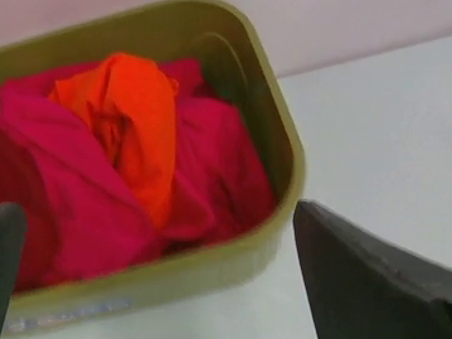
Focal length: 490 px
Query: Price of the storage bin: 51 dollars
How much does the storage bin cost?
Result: The storage bin costs 51 dollars.
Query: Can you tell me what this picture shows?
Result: An olive-green bin holding bright pink-red and orange fabric sits on a white surface, with dark gripper fingers at the edges of the view.
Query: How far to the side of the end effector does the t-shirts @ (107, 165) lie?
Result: 44 mm left
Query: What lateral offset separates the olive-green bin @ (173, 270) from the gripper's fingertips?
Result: 11 mm right
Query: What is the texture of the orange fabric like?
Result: It looks soft and crumpled, with folds running through it.
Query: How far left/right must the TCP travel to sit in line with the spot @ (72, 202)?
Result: 73 mm left
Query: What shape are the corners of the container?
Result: Smoothly rounded
